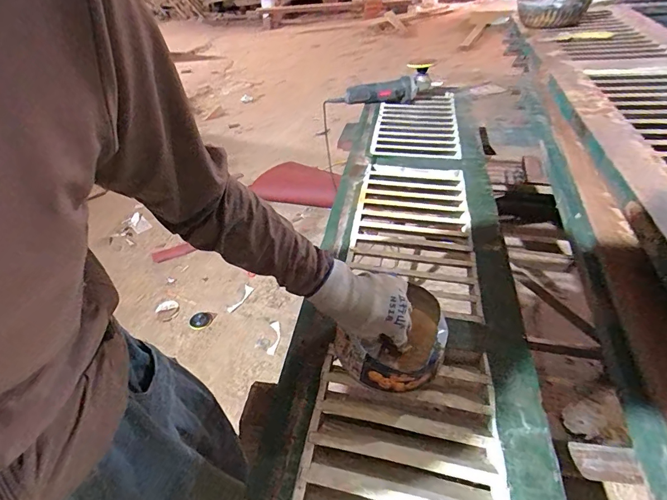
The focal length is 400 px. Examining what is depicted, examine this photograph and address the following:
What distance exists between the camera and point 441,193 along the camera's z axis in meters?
0.90

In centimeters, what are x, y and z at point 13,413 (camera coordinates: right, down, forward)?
(-20.7, 10.6, 24.7)

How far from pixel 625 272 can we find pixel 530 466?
1.179ft

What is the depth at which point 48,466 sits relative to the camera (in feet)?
1.03

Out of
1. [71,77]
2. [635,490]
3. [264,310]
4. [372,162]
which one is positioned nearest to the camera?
[71,77]

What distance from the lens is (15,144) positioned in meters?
0.17

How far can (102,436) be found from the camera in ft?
1.21

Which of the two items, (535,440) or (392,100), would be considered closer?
(535,440)

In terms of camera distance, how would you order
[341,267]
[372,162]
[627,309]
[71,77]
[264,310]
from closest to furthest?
[71,77], [341,267], [627,309], [372,162], [264,310]

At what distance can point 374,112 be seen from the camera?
1.23 meters

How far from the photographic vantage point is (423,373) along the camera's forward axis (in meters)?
0.51

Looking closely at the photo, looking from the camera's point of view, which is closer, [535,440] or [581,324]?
[535,440]

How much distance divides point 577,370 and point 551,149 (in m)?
0.72

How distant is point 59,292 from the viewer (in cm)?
23.7

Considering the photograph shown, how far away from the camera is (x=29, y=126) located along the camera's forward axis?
0.18m

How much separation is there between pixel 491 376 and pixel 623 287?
0.917 feet

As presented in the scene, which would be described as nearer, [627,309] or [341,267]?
[341,267]

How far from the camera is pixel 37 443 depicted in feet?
1.00

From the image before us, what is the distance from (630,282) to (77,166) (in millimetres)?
735

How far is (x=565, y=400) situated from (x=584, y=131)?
0.95m

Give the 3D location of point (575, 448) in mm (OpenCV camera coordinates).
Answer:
(293, 242, 516)

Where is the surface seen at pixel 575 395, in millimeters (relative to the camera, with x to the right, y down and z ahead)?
(752, 455, 1326)

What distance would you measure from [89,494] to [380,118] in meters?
1.09
